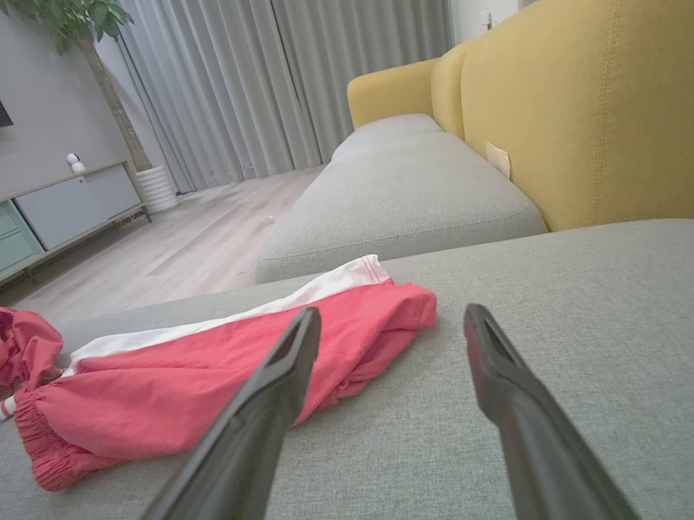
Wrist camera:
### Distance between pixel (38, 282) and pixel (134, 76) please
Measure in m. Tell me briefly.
~2.34 meters

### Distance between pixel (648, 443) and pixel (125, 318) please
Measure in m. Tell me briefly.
~0.55 meters

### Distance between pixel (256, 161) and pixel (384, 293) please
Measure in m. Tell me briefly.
~3.89 meters

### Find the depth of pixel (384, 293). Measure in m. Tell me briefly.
Roughly 0.30 meters from the viewpoint.

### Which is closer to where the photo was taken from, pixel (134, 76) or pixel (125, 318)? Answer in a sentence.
It looks like pixel (125, 318) is nearer.

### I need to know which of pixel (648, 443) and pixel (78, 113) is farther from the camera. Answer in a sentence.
Pixel (78, 113) is the farther one.

